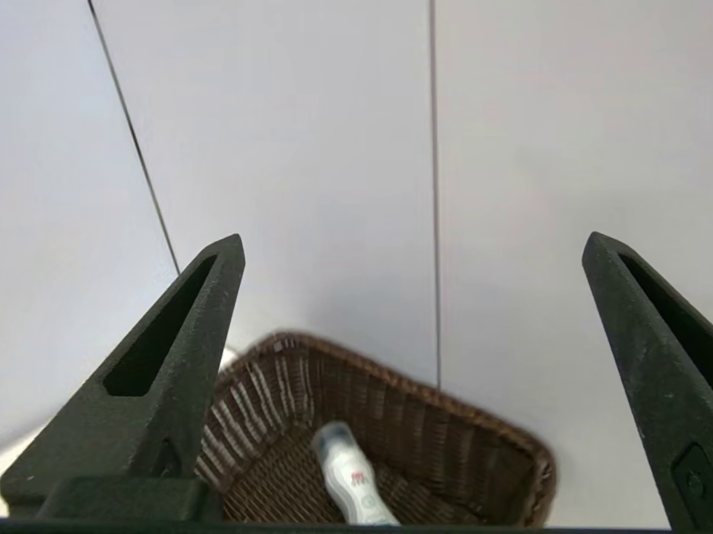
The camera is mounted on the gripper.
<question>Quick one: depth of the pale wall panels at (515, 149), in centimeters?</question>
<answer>27.2 centimeters</answer>
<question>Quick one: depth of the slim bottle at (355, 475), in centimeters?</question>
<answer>40.6 centimeters</answer>
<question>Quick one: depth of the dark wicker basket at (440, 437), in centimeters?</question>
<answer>41.0 centimeters</answer>
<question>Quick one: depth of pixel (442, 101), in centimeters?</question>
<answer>28.8 centimeters</answer>
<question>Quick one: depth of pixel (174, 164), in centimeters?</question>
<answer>53.0 centimeters</answer>
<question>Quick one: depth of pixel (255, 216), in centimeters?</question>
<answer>47.7 centimeters</answer>
